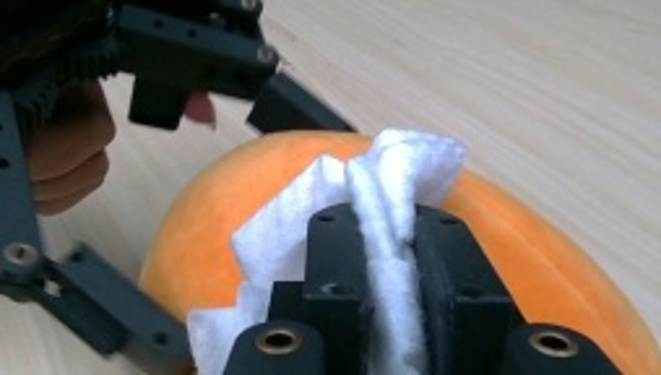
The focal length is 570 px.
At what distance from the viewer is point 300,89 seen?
0.18m

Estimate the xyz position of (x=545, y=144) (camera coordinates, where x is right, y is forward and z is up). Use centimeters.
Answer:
(12.3, 32.5, 2.4)

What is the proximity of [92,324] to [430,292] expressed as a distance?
0.09 meters

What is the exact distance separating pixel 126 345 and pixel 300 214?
56mm

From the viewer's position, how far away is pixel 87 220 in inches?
11.60

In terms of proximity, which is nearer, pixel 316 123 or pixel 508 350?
pixel 508 350

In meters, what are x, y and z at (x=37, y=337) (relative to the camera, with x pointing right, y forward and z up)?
(-0.127, 0.241, -0.065)

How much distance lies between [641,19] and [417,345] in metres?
0.44

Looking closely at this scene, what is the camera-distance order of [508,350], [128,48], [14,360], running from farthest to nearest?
[14,360] > [128,48] > [508,350]

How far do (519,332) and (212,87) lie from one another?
13.8 centimetres

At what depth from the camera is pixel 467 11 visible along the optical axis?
1.485ft

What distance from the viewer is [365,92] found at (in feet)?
1.22

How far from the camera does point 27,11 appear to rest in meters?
0.14

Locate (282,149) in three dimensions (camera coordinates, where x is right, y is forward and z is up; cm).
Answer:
(-1.1, 13.6, 0.9)

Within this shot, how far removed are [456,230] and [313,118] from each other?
0.313 ft

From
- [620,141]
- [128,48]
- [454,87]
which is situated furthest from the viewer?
[454,87]

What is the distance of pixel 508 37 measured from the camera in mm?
419

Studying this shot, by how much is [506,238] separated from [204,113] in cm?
11.9

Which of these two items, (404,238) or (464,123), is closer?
(404,238)

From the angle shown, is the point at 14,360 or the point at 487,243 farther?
the point at 14,360

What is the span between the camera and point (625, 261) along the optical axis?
0.847 ft

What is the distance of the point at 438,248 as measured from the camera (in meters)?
0.09

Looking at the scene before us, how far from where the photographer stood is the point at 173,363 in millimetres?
117
